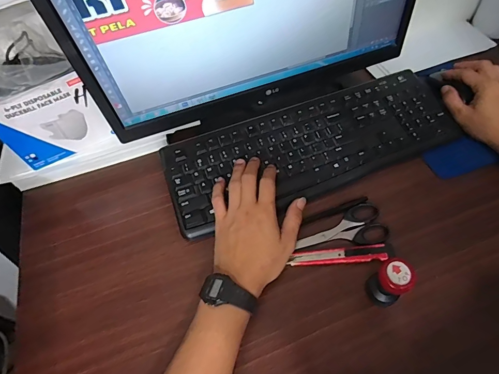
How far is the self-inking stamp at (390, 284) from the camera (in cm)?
36.0
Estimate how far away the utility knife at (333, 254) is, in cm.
40.8
